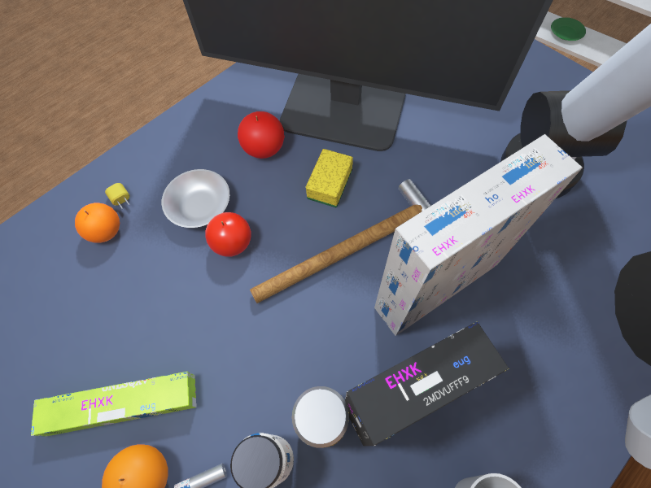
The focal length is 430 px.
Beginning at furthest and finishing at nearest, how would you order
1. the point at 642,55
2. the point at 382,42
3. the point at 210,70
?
the point at 210,70 > the point at 382,42 > the point at 642,55

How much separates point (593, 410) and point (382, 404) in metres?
0.366

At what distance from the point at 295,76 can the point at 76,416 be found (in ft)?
2.302

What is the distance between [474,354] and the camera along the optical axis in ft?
1.479

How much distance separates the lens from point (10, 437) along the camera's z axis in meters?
0.605

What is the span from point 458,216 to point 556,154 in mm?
135

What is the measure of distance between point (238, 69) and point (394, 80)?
344 mm

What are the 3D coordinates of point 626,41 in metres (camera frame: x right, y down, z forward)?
(1.392, -0.936, 2.000)

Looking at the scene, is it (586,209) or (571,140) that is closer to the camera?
(571,140)

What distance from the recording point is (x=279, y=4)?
66.9 centimetres

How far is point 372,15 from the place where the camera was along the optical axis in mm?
642

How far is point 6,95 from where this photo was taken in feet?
6.412

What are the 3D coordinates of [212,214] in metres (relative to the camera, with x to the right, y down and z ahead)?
(-0.194, -0.051, 0.744)

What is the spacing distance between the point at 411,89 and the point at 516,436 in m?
0.565

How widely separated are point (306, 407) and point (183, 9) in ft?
7.452

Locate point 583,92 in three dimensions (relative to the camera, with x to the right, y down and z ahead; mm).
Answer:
(335, -197, 560)

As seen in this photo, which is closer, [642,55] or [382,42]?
[642,55]

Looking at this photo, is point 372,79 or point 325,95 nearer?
point 372,79

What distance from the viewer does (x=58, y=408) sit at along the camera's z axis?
58.5 centimetres

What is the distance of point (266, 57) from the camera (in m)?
0.773

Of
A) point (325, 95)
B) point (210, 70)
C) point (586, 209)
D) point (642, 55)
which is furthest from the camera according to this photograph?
point (210, 70)

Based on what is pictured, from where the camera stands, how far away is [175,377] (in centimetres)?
59.9

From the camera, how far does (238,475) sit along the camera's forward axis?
18.40 inches
